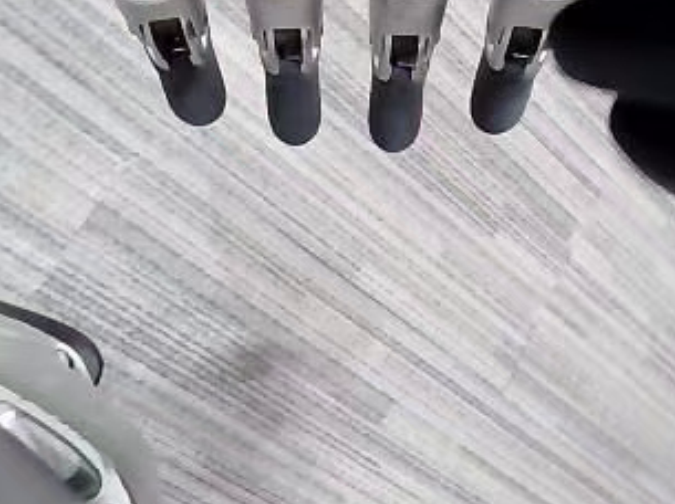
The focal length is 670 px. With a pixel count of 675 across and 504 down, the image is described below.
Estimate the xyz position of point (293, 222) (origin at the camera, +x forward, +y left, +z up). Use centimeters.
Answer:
(69.4, 4.4, 3.0)

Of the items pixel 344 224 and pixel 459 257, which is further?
pixel 459 257

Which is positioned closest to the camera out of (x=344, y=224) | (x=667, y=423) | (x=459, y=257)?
(x=344, y=224)

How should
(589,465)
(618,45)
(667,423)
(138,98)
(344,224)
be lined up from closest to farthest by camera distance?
(618,45)
(138,98)
(344,224)
(589,465)
(667,423)

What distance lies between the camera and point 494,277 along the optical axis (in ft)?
2.621

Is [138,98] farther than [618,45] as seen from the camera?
Yes

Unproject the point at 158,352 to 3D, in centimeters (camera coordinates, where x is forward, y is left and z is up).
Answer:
(62.7, 16.4, -9.3)

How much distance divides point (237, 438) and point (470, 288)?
1.038 ft

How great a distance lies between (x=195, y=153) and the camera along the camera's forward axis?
656 mm

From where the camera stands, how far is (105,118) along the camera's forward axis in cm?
62.4

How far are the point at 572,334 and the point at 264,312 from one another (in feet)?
1.351

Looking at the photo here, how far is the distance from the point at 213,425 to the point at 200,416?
0.052 ft

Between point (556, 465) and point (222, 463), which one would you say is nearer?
point (222, 463)

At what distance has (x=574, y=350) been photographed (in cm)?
84.3

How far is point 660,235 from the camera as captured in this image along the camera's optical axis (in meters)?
0.925

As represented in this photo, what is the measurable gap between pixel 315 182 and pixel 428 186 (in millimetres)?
139

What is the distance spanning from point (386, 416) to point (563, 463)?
0.862 ft

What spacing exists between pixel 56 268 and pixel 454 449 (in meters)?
0.460

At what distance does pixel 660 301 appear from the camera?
0.914 m

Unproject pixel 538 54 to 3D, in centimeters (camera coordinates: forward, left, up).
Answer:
(14.5, -4.3, 4.2)

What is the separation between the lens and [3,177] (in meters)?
0.587

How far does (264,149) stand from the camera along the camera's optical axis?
68.6cm

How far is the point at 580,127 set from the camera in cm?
87.6
